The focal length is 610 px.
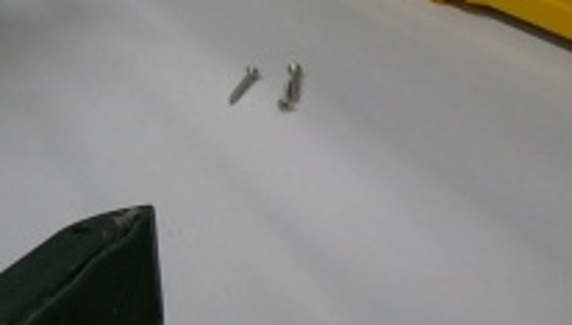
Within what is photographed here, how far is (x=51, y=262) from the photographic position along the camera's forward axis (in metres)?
0.07

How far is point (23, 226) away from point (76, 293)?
19.9cm

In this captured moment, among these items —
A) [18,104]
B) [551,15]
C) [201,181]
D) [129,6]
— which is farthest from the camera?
[129,6]

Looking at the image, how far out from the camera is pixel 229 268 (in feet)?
0.71

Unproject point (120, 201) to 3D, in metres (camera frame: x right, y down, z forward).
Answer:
(-0.063, 0.016, 0.252)

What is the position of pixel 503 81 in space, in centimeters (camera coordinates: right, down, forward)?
(10.3, -3.8, 27.3)

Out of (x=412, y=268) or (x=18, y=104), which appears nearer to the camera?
(x=412, y=268)

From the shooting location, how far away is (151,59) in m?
0.34

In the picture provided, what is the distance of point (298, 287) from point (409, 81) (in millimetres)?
127

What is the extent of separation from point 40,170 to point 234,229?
0.10 metres

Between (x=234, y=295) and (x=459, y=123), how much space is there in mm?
121

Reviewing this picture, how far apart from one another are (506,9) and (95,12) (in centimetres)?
24.3

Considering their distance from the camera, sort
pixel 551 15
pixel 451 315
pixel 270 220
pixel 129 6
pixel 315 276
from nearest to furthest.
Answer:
pixel 451 315 < pixel 315 276 < pixel 270 220 < pixel 551 15 < pixel 129 6

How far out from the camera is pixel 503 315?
7.05 inches

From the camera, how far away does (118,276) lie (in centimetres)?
7.6

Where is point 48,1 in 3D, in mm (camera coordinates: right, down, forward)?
(-146, -101, 413)

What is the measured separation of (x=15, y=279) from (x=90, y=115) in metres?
0.24

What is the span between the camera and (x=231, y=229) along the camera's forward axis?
9.04 inches

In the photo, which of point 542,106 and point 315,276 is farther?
point 542,106

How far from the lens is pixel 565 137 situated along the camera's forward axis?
237 millimetres

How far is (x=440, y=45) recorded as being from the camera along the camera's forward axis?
1.005 feet

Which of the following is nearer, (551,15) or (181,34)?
(551,15)

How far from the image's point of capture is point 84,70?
33.7 centimetres
